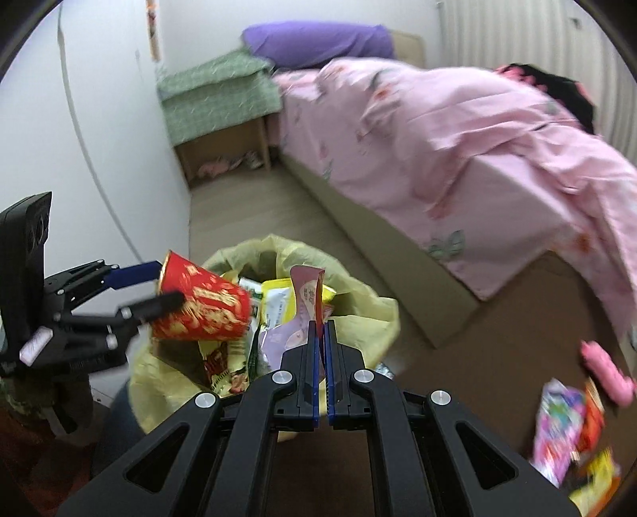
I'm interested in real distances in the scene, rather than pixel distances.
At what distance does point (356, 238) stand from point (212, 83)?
3.802 feet

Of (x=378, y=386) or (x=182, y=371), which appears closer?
(x=378, y=386)

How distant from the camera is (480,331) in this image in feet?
0.595

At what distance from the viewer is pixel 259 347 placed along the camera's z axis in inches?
9.10

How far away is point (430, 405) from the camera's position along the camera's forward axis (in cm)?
6.2

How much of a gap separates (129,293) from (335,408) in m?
0.556

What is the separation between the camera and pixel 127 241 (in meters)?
0.465

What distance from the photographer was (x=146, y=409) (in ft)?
0.545

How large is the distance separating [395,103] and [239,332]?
0.434 m

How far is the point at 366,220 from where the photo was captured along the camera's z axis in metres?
0.793

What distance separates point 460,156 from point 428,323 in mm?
467

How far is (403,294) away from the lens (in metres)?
0.736

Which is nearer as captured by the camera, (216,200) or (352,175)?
(352,175)

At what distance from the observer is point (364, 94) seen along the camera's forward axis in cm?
44.4

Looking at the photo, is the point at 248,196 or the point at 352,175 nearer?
the point at 352,175

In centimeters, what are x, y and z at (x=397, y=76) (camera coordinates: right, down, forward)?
(15.3, -37.1, 35.0)

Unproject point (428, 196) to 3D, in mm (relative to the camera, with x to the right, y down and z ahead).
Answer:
(212, -140, 431)

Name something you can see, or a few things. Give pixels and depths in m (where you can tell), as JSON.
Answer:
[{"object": "pink-covered bed", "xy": [458, 131], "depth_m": 0.333}, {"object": "pink pouch", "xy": [306, 306]}, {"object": "red paper cup", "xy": [203, 306], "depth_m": 0.181}, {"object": "purple pillow", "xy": [318, 39]}]
